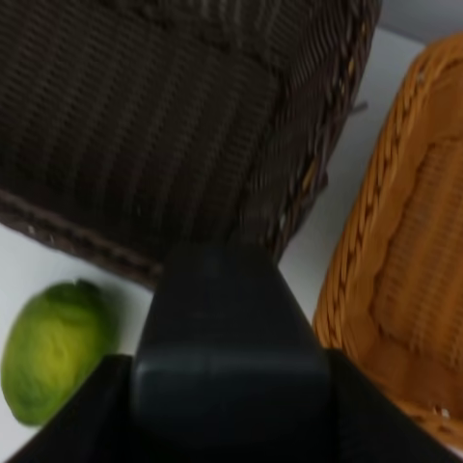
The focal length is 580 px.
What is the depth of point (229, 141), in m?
0.378
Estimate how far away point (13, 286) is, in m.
0.390
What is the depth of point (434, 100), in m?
0.350
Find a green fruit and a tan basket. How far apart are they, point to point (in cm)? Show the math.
Green fruit: pixel (63, 332), depth: about 32.3 cm
Tan basket: pixel (417, 296), depth: about 36.1 cm
Gap in the image plane: about 21.0 cm
Depth gap = 36.1 - 32.3 = 3.8 cm
Distance = sqrt(gap in the image plane^2 + depth gap^2) = sqrt(21.0^2 + 3.8^2) = 21.3 cm
